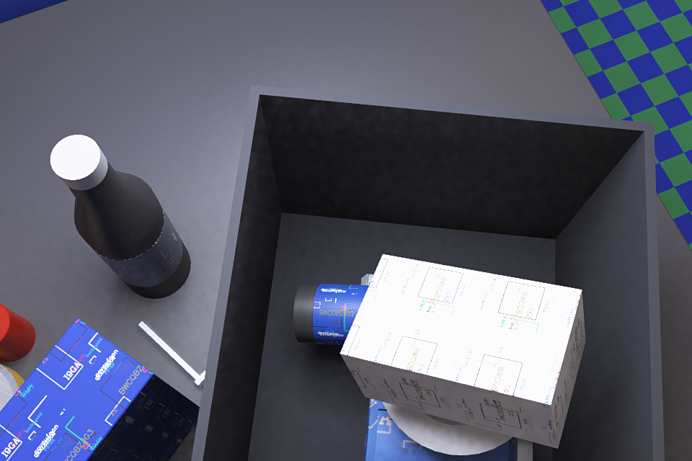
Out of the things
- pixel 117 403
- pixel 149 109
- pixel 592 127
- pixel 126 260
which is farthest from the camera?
pixel 149 109

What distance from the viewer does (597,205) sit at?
588mm

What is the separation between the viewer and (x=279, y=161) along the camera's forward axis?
60.7cm

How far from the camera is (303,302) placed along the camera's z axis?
598 mm

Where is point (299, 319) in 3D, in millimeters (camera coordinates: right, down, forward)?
(-35, 67, 596)

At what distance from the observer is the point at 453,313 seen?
467 mm

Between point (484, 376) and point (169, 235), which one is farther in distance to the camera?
point (169, 235)

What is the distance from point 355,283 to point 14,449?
12.59 inches

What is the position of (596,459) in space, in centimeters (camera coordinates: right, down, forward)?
(16.9, 15.5, 53.3)

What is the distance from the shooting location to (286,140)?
1.869 feet

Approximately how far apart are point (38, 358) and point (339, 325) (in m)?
0.272

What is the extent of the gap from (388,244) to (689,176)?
3.382 feet

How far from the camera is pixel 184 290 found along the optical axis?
2.270 ft

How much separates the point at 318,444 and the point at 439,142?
27.1 centimetres

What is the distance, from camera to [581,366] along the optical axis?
0.590 meters

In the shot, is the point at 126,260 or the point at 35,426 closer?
the point at 35,426

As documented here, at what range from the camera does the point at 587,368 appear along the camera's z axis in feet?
1.887
